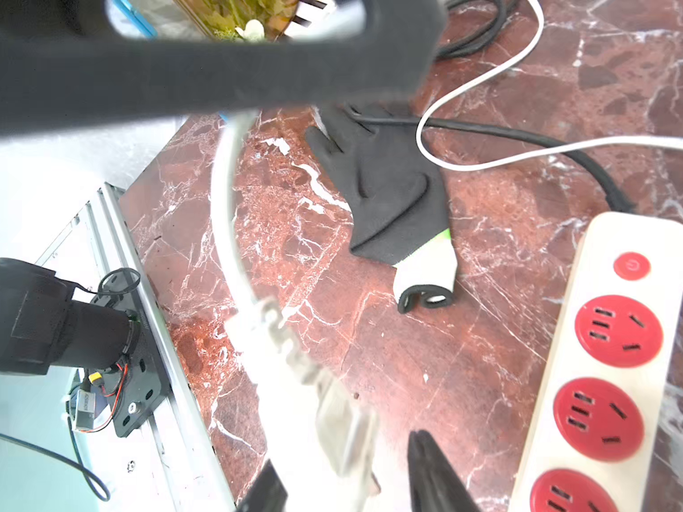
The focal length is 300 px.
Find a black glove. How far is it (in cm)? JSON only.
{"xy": [390, 184], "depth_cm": 27.0}
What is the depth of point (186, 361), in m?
0.32
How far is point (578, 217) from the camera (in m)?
0.21
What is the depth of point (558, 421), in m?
0.16
